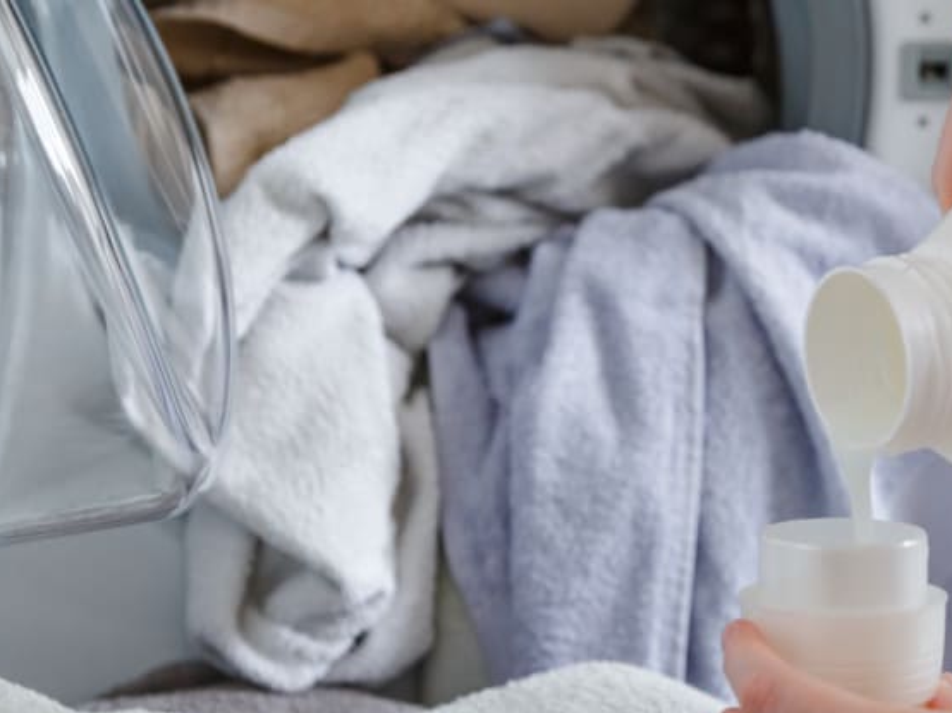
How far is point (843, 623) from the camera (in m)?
0.531
